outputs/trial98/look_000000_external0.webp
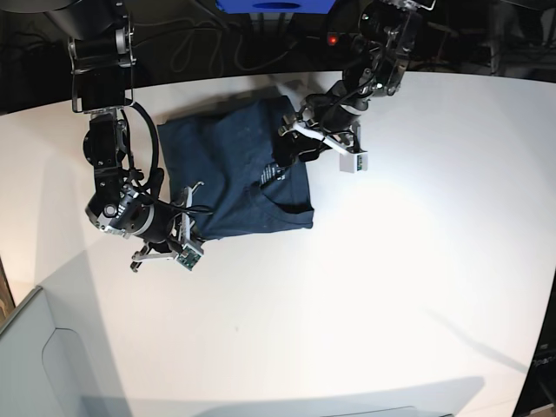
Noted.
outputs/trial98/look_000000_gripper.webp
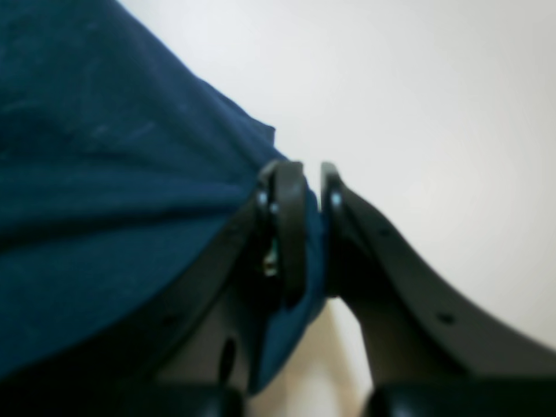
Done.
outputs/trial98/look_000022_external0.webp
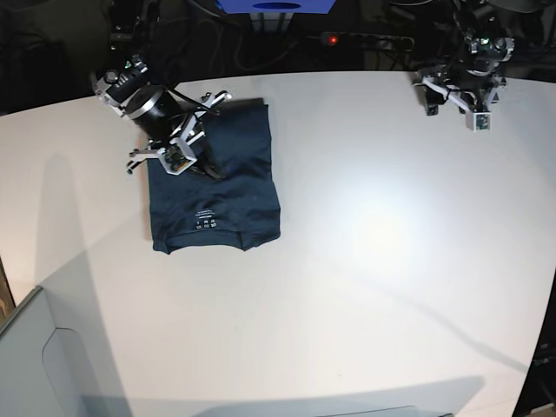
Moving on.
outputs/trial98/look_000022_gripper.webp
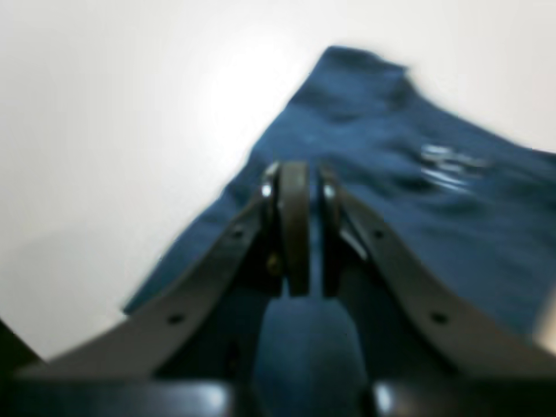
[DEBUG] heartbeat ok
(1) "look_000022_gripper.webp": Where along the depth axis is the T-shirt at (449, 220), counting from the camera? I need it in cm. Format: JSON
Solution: {"value_cm": 20.2}
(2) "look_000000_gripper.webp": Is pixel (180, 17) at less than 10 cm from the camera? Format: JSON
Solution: {"value": false}
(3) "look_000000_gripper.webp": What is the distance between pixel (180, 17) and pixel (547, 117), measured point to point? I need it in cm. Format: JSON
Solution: {"value_cm": 22.7}
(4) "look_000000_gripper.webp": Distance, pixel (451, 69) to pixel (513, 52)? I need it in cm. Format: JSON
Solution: {"value_cm": 4.8}
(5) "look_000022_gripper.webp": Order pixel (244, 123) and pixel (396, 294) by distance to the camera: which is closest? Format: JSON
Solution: {"value": "pixel (396, 294)"}
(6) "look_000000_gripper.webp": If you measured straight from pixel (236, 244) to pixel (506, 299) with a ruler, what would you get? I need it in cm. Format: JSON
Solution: {"value_cm": 18.6}
